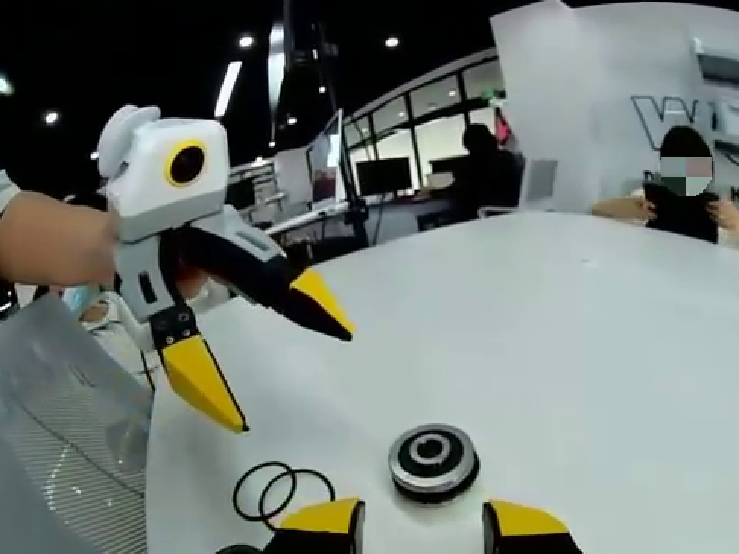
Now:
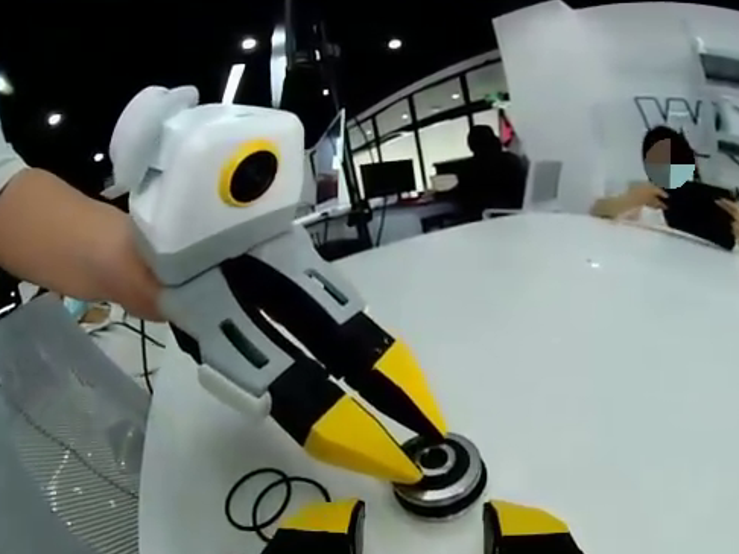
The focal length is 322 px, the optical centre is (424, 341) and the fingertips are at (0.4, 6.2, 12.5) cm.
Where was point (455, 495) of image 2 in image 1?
[449, 483]
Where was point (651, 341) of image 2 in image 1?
[644, 340]
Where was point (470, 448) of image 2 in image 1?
[464, 439]
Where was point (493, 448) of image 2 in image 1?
[487, 441]
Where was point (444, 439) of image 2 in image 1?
[440, 430]
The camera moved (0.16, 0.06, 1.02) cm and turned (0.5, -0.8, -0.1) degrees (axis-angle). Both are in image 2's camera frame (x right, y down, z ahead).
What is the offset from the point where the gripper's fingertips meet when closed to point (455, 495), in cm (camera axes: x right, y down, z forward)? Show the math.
Match in image 1: (449, 483)
Lens distortion: small
Without the rotation = (449, 483) rotated by (-0.5, 0.8, 0.1) degrees = (453, 487)
Shift in y = 487 - 495 = -8 px, too small to triangulate
Estimated depth ~ 12.1 cm
Right of the camera ~ 1.3 cm
Down from the camera ~ 6.3 cm
From the fingertips = (right, down, depth) - fingertips = (1.3, 6.3, 12.1) - (0.4, 6.2, 12.5) = (0.9, 0.1, -0.4) cm
Would closing now pinch that exact spot? yes
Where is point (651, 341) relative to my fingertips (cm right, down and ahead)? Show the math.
Match in image 1: (644, 340)
Lens distortion: too large to triangulate
Estimated depth ~ 21.3 cm
Right of the camera ~ 18.3 cm
Down from the camera ~ 0.0 cm
From the fingertips = (right, down, depth) - fingertips = (18.3, 0.0, 21.3) - (0.4, 6.2, 12.5) = (17.9, -6.2, 8.8) cm
Would closing now pinch that exact spot? no
